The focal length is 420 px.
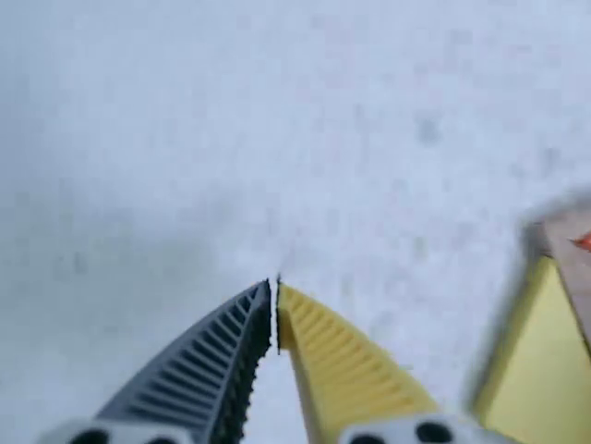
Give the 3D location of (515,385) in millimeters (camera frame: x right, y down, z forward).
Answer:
(88, 65, 166)

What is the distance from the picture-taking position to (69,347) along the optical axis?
0.536ft

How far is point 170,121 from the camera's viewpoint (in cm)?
16.9

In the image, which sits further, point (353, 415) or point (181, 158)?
point (181, 158)

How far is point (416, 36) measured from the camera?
0.17 meters

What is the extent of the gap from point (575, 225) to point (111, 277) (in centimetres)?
18.7

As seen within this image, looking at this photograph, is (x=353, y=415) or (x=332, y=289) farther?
(x=332, y=289)

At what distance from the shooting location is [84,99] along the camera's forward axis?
0.552 feet

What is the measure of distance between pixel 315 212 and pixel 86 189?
92 mm

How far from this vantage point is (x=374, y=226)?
16.9 cm

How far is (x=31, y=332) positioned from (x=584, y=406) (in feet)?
0.73

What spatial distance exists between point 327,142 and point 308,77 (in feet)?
0.09

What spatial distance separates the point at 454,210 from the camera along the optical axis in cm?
17.0

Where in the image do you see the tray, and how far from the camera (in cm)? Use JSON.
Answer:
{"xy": [566, 237], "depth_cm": 16.9}

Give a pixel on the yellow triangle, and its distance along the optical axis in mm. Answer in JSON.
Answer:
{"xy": [540, 365], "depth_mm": 167}

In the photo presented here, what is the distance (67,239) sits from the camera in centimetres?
16.5

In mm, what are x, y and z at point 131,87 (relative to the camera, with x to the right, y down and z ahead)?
(-66, -54, 169)

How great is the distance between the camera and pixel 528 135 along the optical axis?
0.564ft
